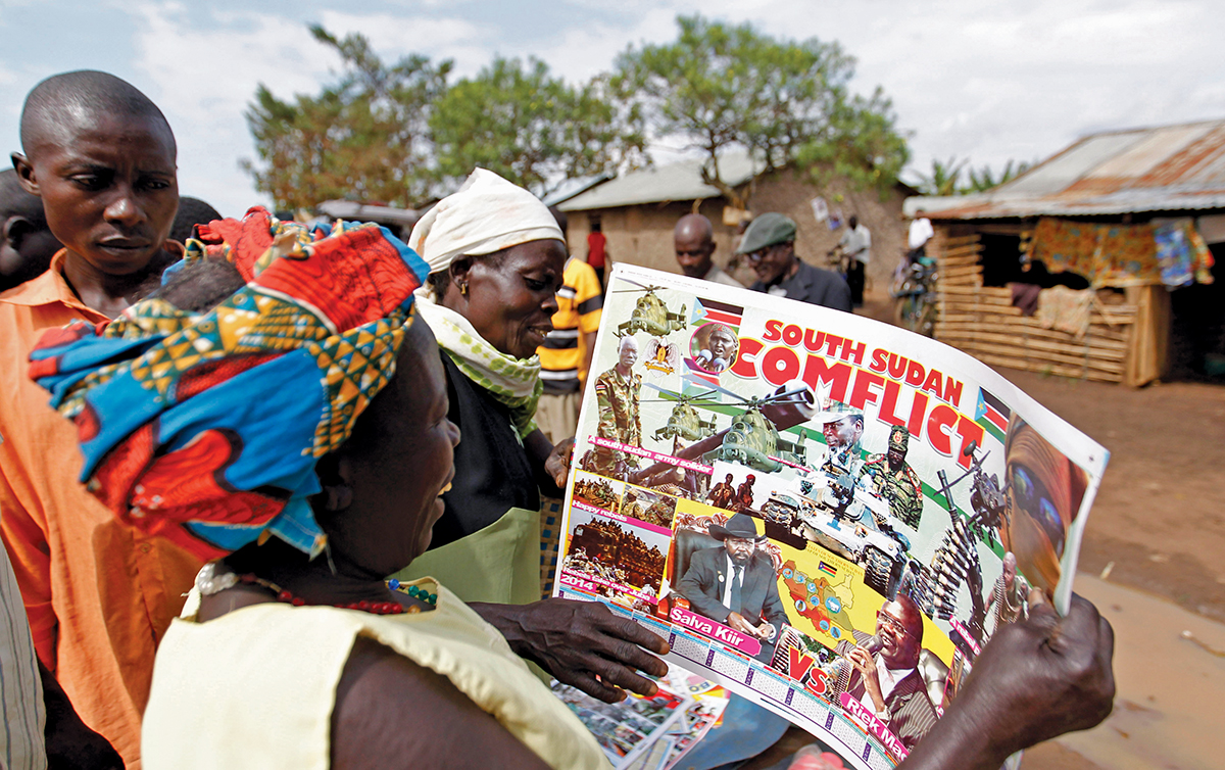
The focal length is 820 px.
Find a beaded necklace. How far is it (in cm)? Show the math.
Location: (284, 596)
Edges: (196, 579), (434, 604)
Span in the image = √((434 − 196)² + (604 − 579)²) = 239 px
Real span ≈ 20.1 cm
Distance from the camera = focal length × real span ÷ span in the image = 820 × 20.1 ÷ 239 = 69.0 cm
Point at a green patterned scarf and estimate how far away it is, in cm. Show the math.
Location: (485, 362)
Edges: (417, 295), (535, 425)
Span in the image = √((535 − 417)² + (425 − 295)²) = 176 px
Real span ≈ 24.2 cm
Distance from the camera = focal length × real span ÷ span in the image = 820 × 24.2 ÷ 176 = 112.8 cm
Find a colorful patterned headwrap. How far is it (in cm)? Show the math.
Location: (235, 381)
Edges: (96, 495), (408, 249)
Span in the image = √((408 − 96)² + (495 − 249)²) = 397 px
Real span ≈ 29.1 cm
Distance from the camera = focal length × real span ÷ span in the image = 820 × 29.1 ÷ 397 = 60.1 cm
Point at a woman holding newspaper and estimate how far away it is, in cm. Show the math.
Location: (504, 437)
Edges: (464, 183), (559, 679)
Span in the image = √((559 − 464)² + (679 − 183)²) = 505 px
Real span ≈ 69.4 cm
Distance from the camera = focal length × real span ÷ span in the image = 820 × 69.4 ÷ 505 = 112.7 cm
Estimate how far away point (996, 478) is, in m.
0.726
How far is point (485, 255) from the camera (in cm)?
120.7
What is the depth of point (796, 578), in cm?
92.0
